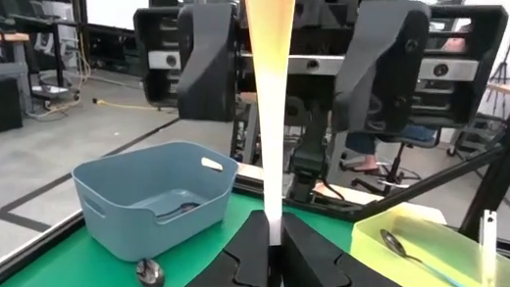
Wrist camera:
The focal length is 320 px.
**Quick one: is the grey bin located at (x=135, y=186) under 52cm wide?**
yes

